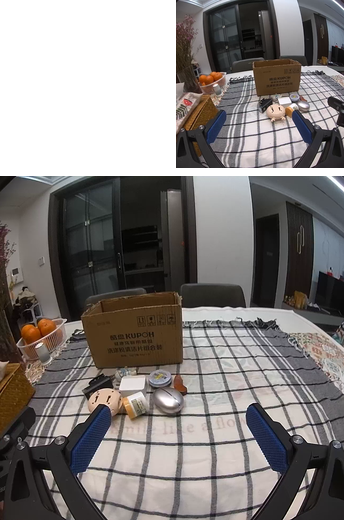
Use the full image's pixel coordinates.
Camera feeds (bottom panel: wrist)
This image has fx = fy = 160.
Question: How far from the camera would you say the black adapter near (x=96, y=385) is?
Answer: 319 millimeters

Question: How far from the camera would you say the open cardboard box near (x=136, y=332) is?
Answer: 354 millimeters

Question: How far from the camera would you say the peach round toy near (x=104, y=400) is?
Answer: 273 millimeters

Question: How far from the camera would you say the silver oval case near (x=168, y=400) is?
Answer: 276 millimeters

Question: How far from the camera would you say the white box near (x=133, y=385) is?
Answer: 320 millimeters

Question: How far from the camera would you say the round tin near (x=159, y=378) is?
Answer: 341 millimeters

